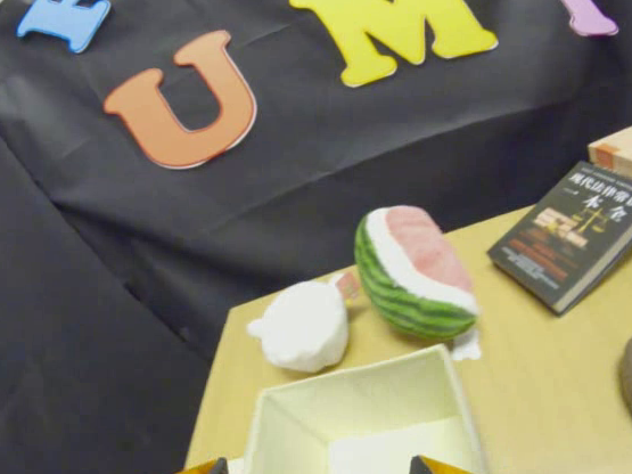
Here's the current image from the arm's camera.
which one closer to camera, the spot at [567, 261] or the spot at [13, 311]? Format: JSON
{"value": "spot at [567, 261]"}
which one closer to camera, the spot at [229, 230] or the spot at [419, 397]? Format: JSON
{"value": "spot at [419, 397]"}
which one closer to camera, the spot at [342, 279] or the spot at [232, 128]? Format: JSON
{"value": "spot at [342, 279]"}
I need to know if the spot at [193, 122] is closer than 60 cm to the camera. Format: JSON
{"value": false}
